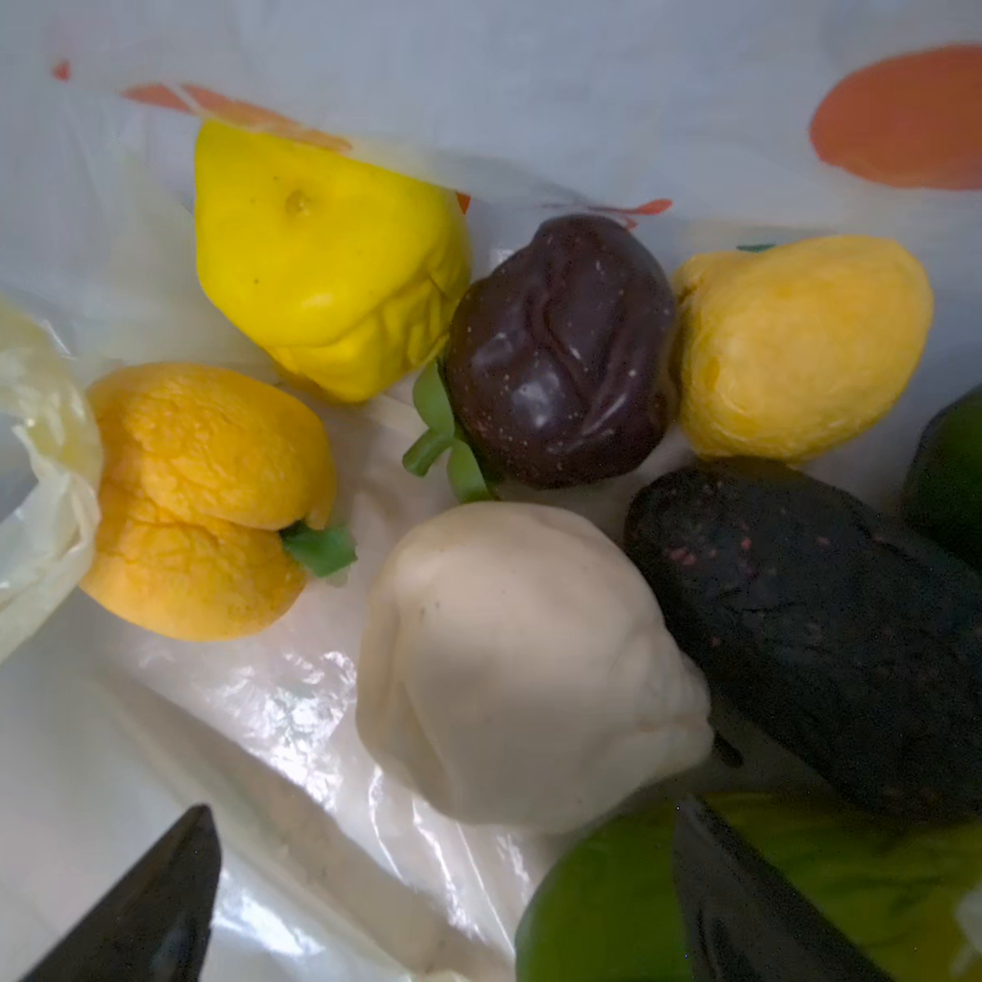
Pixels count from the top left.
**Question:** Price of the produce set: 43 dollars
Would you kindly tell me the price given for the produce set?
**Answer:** The produce set is priced at 43 dollars.

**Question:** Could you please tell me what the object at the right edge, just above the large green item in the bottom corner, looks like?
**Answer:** It is a long, black, rough-skinned item that looks like an avocado.

**Question:** Give an estimate of the distance between the wrinkled orange fruit near (198,501) and the black oval fruit near (846,646). I need it in meters.
**Answer:** 0.137

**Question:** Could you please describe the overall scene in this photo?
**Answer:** Several wrinkled, artificial-looking fruits or vegetables in various colours are lying on a pale, shiny plastic bag with orange markings. Two dark gripper fingers reach in from the bottom edge.

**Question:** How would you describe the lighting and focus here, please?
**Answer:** Dim, uneven light and slightly soft focus.

**Question:** 0.12 meters: is the dark maroon fruit near (560,358) wider than that?
**Answer:** no

